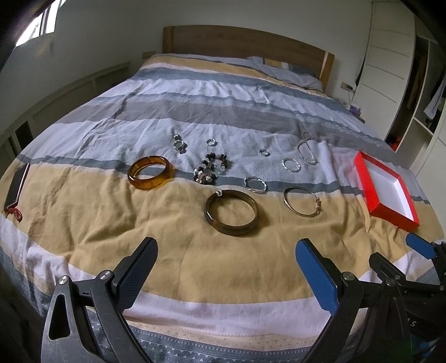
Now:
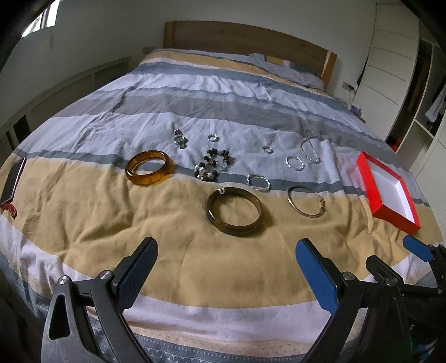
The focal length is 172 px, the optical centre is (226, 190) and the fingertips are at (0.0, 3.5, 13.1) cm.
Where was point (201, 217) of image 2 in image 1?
[201, 218]
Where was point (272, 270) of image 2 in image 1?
[268, 268]
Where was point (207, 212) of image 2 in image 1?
[206, 213]
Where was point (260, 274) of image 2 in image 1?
[256, 271]
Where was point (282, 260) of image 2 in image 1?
[277, 258]
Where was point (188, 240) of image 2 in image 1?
[188, 240]
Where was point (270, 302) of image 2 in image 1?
[266, 298]
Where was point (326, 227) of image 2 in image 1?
[322, 226]
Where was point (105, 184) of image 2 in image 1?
[108, 188]
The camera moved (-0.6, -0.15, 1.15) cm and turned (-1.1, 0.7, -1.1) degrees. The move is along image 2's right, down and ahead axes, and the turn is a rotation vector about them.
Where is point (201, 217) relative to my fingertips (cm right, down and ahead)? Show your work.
Same point in image 1: (201, 218)
Lens distortion: small
With the camera's turn undone = (201, 218) rotated by (1.1, -0.7, 1.1) degrees = (198, 214)
Parallax in x = 198 − 201 = -3 px, too small to triangulate
Depth by eye ≈ 20.5 cm
Right of the camera = (x − centre x) × depth / focal length = (201 − 226) × 20.5 / 172 = -3.0 cm
Down from the camera = (y − centre y) × depth / focal length = (217 − 190) × 20.5 / 172 = 3.2 cm
Offset = (right, down, depth) − fingertips = (-3.0, 3.2, 20.5) − (0.0, 3.5, 13.1) = (-3.0, -0.3, 7.4) cm
Between the fingers? no
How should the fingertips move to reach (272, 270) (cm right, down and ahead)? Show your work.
Same point in image 1: (268, 268)
Lens distortion: too large to triangulate
Depth by eye ≈ 16.4 cm
Right of the camera ≈ 4.9 cm
Down from the camera ≈ 8.5 cm
Offset = (right, down, depth) − fingertips = (4.9, 8.5, 16.4) − (0.0, 3.5, 13.1) = (4.9, 5.0, 3.3) cm
Between the fingers? no
